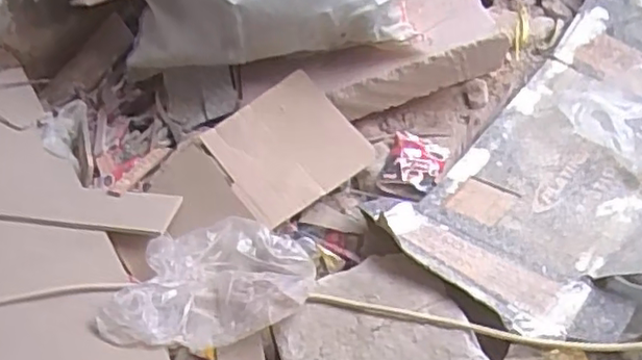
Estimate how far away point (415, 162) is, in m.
0.99
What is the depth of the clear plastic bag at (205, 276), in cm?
80.3
